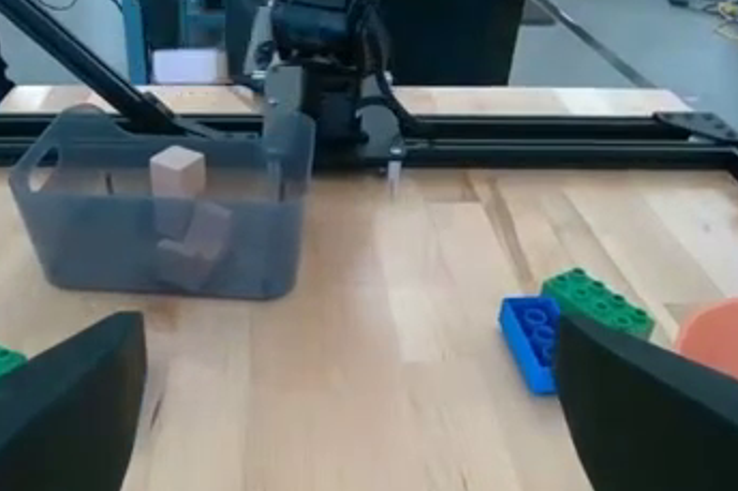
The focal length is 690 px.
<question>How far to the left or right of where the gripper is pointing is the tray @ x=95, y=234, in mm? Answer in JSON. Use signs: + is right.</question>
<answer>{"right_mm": -132}</answer>
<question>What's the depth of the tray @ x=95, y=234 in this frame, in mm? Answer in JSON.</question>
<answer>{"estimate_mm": 441}</answer>
